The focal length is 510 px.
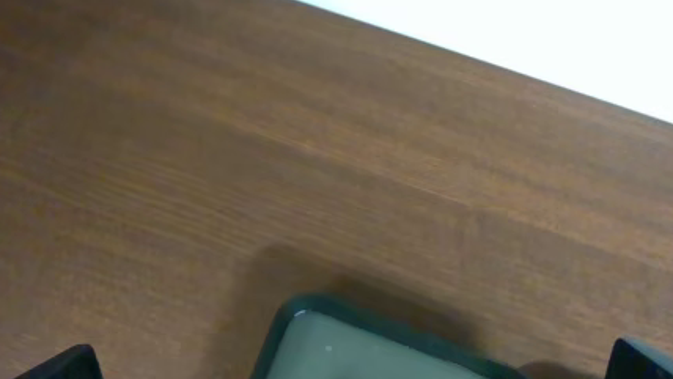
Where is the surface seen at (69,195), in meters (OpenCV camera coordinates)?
(-0.212, 0.005, 0.414)

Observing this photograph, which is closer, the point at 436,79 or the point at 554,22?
the point at 554,22

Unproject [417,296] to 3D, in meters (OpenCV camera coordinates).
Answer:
(0.064, 0.084, 0.400)

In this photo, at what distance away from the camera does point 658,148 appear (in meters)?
0.47

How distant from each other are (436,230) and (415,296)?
0.06 m

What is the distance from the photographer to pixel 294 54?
1.578 ft

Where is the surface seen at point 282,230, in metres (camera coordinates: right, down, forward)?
(-0.043, 0.033, 0.414)

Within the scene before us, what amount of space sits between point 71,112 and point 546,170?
0.42m

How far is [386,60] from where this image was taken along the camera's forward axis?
19.06 inches

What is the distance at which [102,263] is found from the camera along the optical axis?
0.40 metres

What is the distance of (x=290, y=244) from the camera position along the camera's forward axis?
0.41 m

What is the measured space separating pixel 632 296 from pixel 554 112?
0.18 meters

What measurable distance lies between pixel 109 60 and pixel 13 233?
169 mm

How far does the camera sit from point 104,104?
0.45 meters

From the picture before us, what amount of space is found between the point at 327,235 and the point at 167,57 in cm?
22.2

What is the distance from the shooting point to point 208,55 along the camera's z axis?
0.47 metres

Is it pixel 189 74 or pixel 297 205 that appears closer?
pixel 297 205

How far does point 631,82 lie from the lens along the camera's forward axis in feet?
1.49

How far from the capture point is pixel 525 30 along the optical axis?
44.4cm

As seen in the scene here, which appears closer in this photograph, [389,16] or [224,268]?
[224,268]

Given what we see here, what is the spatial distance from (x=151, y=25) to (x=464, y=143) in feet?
1.02
